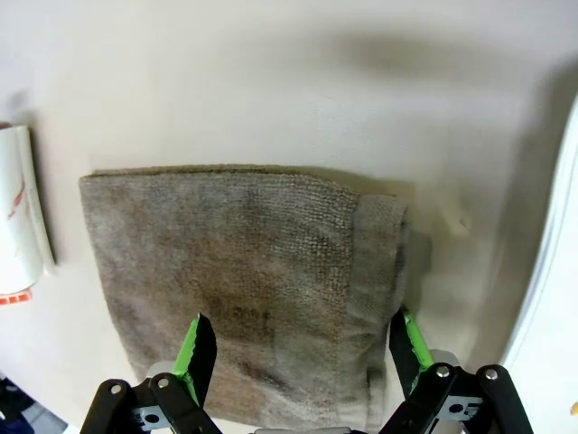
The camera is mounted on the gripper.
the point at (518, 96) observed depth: 95 millimeters
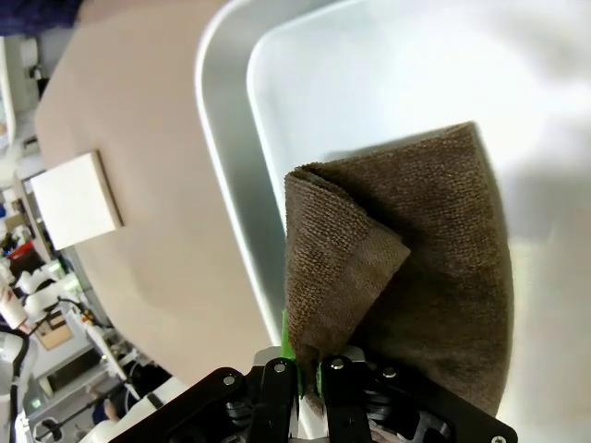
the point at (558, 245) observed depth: 106 millimeters
